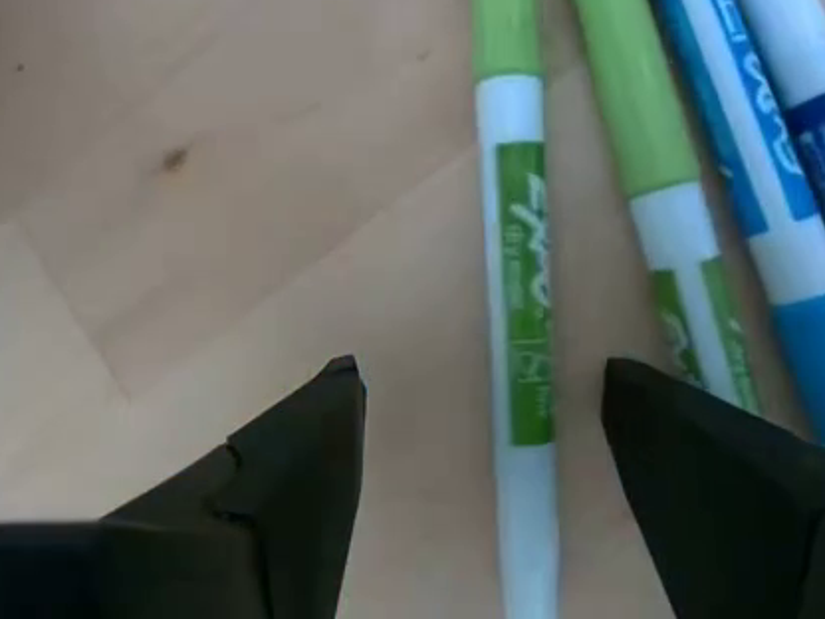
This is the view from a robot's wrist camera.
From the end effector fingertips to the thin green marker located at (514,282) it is 2 centimeters.
